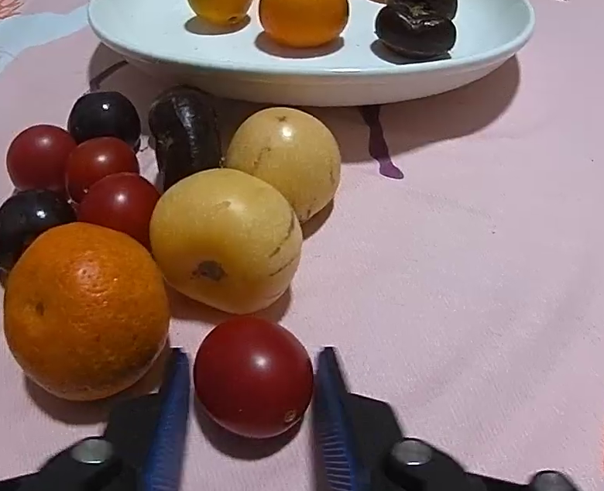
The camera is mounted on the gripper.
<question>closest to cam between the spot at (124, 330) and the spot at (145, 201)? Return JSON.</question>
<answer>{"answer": "spot at (124, 330)"}</answer>
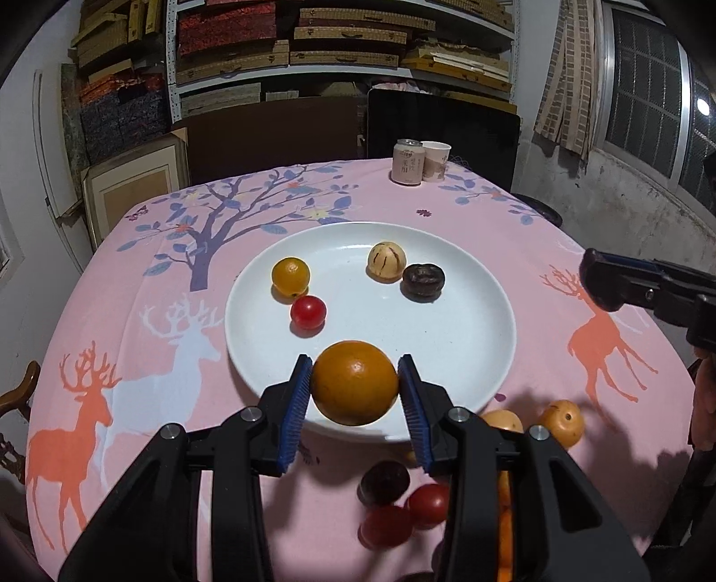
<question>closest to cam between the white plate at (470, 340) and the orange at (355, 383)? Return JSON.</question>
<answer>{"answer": "orange"}</answer>
